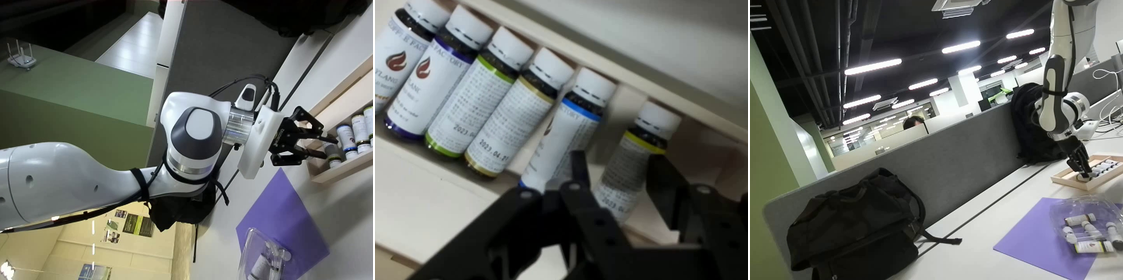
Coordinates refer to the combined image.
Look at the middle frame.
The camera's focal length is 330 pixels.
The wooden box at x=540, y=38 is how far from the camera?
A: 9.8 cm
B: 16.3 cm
B
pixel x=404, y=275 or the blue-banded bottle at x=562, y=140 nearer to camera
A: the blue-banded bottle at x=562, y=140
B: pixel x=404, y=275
A
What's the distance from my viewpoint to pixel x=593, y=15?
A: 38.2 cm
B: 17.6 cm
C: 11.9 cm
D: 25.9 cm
B
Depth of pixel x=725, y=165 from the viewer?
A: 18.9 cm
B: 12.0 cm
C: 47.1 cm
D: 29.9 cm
A
